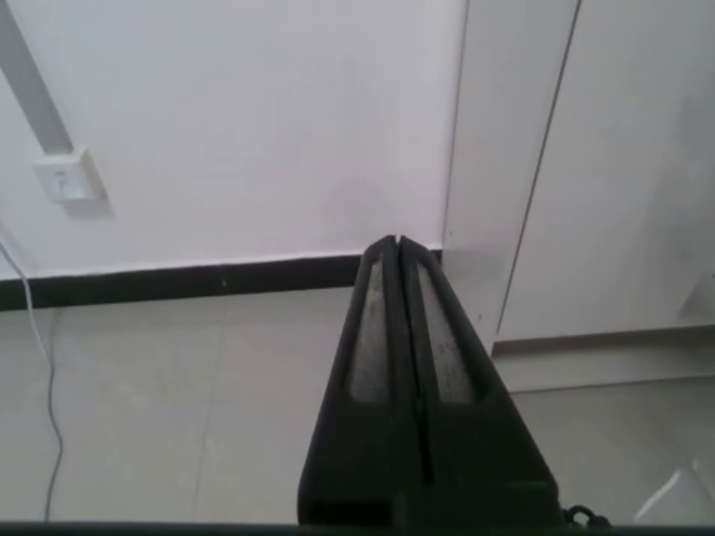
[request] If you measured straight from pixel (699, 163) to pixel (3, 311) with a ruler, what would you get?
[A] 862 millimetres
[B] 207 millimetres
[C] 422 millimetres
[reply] A
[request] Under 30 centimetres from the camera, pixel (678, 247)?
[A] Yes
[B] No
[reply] B
